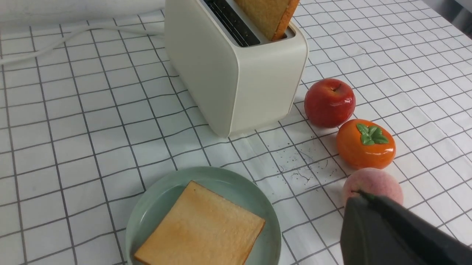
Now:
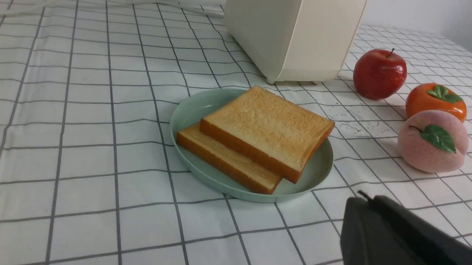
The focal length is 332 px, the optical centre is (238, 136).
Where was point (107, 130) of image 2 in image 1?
[69, 258]
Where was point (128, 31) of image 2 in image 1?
[66, 92]
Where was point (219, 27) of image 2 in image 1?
[163, 51]
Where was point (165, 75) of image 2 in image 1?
[114, 156]
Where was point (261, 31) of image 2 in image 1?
[205, 88]
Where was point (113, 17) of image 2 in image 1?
[46, 73]
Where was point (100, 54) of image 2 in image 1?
[43, 142]
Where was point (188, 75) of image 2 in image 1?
[138, 147]
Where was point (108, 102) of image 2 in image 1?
[63, 216]
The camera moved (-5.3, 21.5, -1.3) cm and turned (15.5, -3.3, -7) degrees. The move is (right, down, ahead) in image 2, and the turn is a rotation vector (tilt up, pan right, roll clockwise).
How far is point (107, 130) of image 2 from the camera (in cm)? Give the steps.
Same point in image 1: (69, 258)
Lens distortion: small
With the camera's turn undone = (69, 258) rotated by (-15.5, 3.3, 7) degrees = (50, 343)
Parallax in y = 343 - 130 = 213 px
Pixels from centre = 343 - 136 = 207 px
Depth = (focal length × move down - pixels from centre × move ahead) / parallax = (332 × 21.5 - 207 × (-1.3)) / 213 = (7138 - (-269.1)) / 213 = 7407.1 / 213 = 34.8 cm
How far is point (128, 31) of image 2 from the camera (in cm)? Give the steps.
Same point in image 1: (66, 92)
Lens distortion: small
With the camera's turn undone = (66, 92) rotated by (-15.5, 3.3, 7) degrees = (92, 163)
Parallax in y = 163 - 31 = 132 px
Pixels from centre = 163 - 136 = 27 px
Depth = (focal length × move down - pixels from centre × move ahead) / parallax = (332 × 21.5 - 27 × (-1.3)) / 132 = (7138 - (-35.1)) / 132 = 7173.1 / 132 = 54.3 cm
